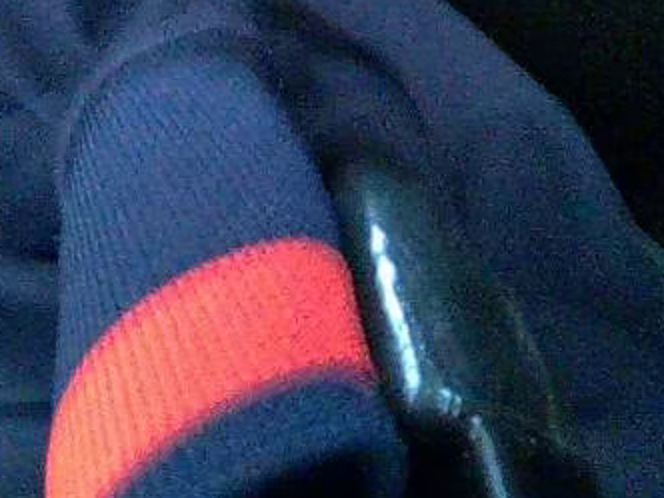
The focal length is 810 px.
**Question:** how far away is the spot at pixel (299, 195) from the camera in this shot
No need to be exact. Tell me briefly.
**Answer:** The spot at pixel (299, 195) sits about 7 cm away.

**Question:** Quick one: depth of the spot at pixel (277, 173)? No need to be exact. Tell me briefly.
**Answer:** About 7 cm.

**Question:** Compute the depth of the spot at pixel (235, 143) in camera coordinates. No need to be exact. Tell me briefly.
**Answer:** Somewhere near 7 cm.

